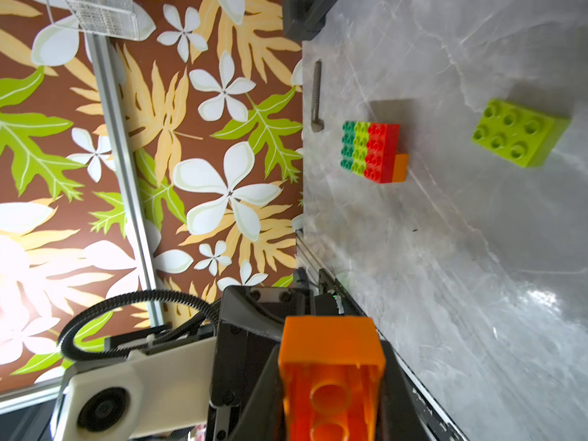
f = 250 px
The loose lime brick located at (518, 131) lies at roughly sixteen centimetres from the camera.
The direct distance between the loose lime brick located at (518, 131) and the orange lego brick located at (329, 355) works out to nineteen centimetres.
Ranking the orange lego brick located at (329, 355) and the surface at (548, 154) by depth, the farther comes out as the surface at (548, 154).
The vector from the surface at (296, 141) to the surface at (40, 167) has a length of fifty-six centimetres.
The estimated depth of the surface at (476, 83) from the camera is twenty centimetres.
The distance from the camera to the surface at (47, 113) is fifty-three centimetres.
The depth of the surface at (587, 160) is fourteen centimetres.
